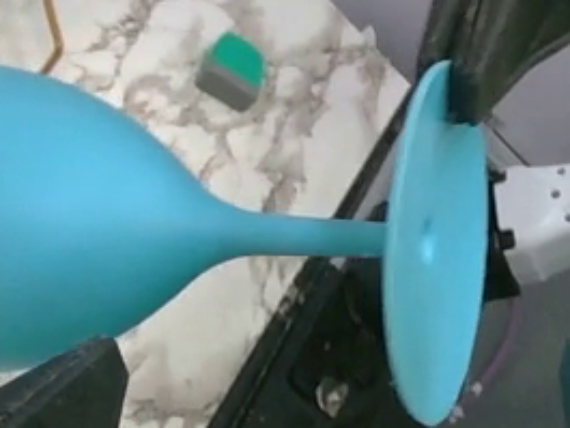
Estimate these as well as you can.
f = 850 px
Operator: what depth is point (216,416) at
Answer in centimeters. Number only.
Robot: 52.0
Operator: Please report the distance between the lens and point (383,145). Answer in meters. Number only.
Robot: 0.735
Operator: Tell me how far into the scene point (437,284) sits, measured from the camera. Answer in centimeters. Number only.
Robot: 17.1
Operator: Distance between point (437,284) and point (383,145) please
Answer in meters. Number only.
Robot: 0.571
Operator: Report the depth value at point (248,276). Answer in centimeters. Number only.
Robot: 58.4
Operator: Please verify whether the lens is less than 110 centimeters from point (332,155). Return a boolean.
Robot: true
